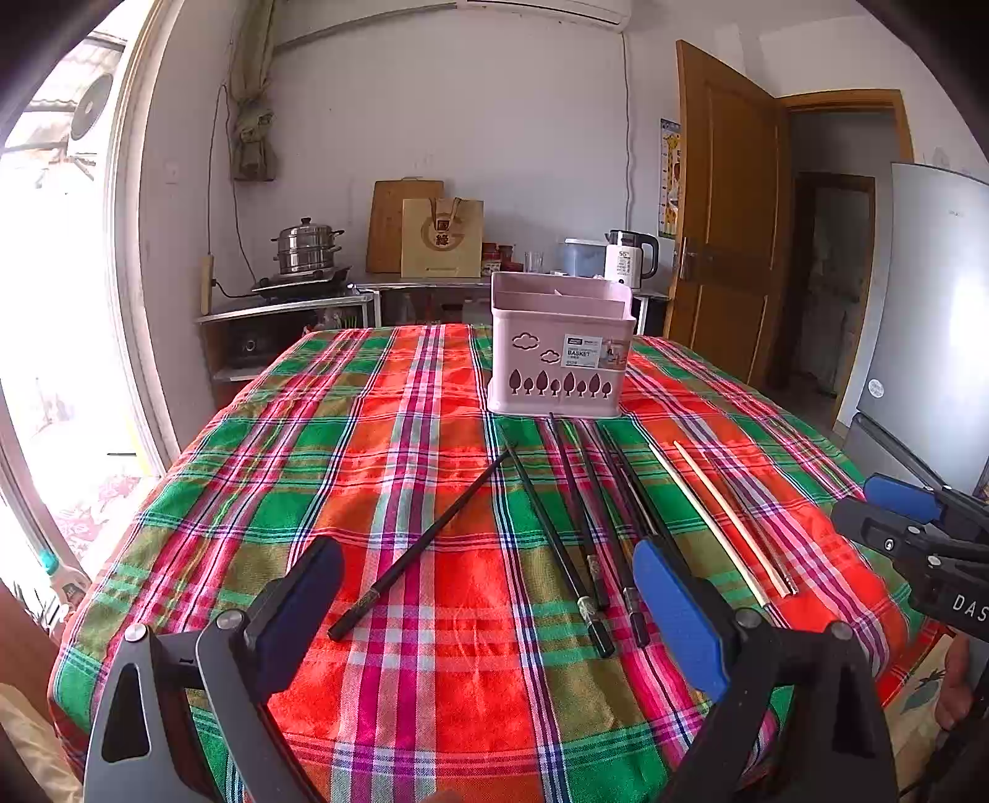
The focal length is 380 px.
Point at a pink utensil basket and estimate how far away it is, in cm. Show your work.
Pixel: (561, 349)
Endpoints: (492, 343), (630, 348)
Size in pixels = √((630 - 492)² + (348 - 343)²) = 138 px
Physical size ≈ 14.1 cm
Depth = focal length × physical size / size in pixels = 380 × 14.1 / 138 = 38.8 cm
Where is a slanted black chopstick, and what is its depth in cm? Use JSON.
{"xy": [386, 581], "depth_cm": 19.8}
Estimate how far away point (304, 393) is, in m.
0.422
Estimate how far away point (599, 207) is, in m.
1.536
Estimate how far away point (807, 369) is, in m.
2.691
